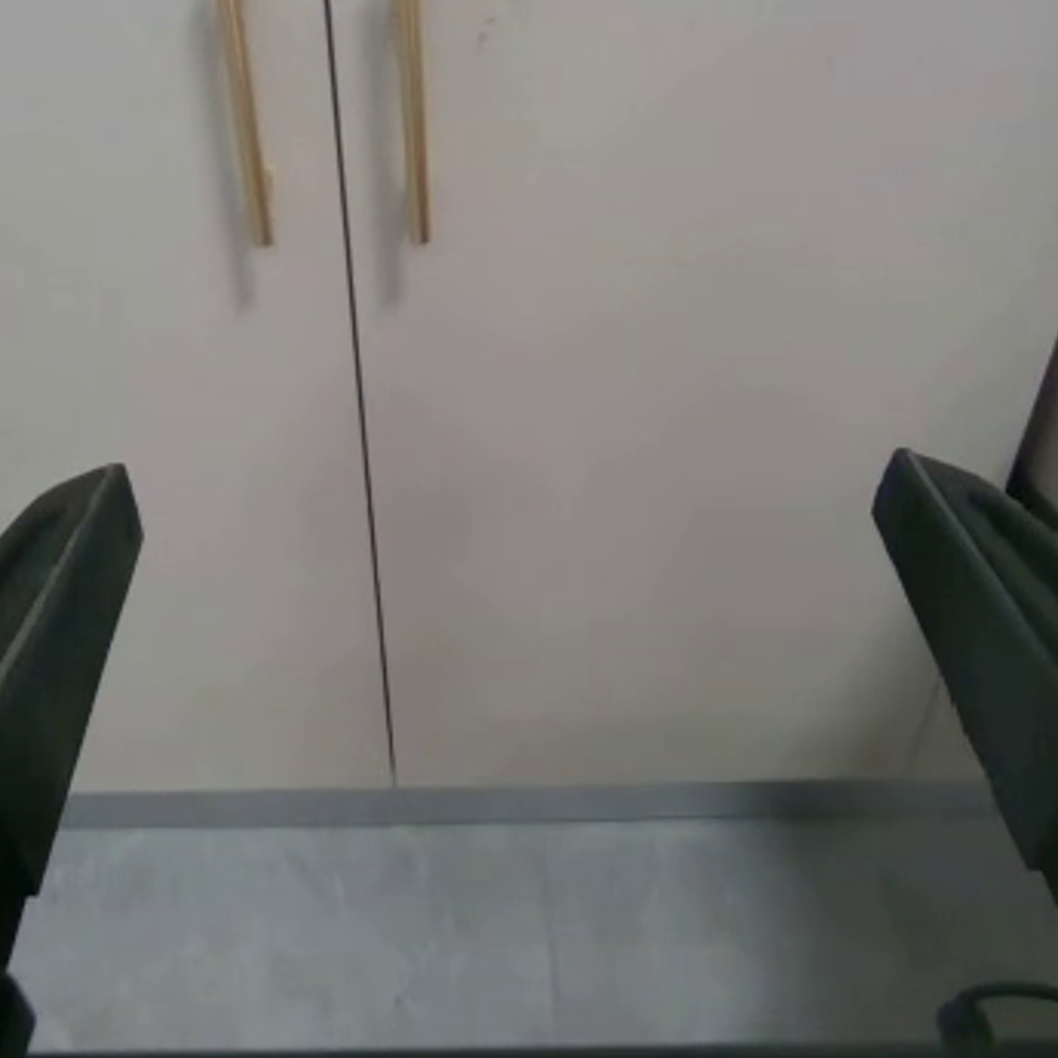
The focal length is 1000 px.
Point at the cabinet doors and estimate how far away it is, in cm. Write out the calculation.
Location: (685, 311)
Edges: (366, 378), (1038, 378)
Span in the image = 1038 - 366 = 672 px
Physical span ≈ 41.2 cm
Depth = focal length * physical span / span in the image = 1000 * 41.2 / 672 = 61.3 cm
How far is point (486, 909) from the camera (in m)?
0.858
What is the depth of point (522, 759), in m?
0.812
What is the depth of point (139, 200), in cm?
52.8
